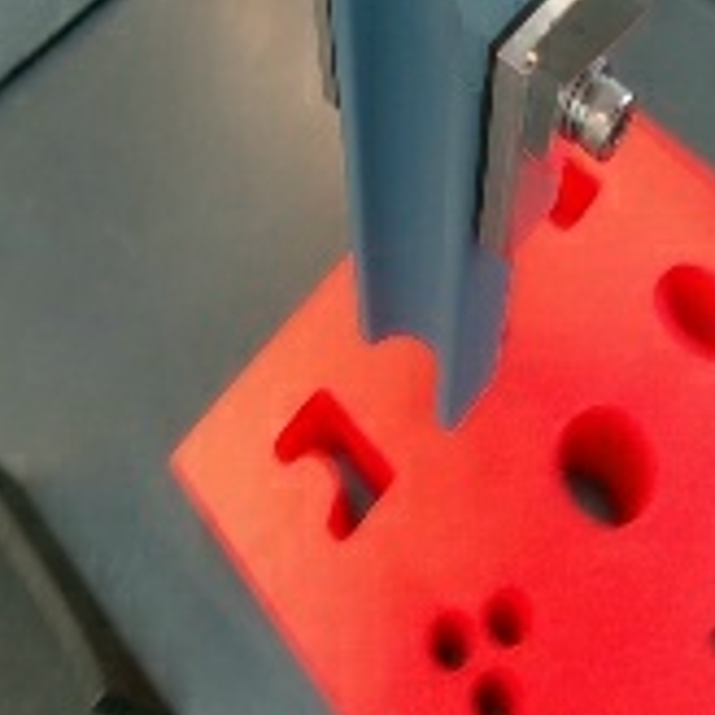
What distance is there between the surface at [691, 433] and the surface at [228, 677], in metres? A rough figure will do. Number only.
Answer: 0.20
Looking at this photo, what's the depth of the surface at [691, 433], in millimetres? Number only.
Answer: 251
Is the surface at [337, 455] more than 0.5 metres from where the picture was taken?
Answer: No.
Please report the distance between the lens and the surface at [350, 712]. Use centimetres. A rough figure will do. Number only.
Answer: 23
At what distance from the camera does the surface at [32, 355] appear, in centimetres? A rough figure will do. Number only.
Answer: 35
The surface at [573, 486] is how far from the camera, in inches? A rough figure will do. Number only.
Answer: 11
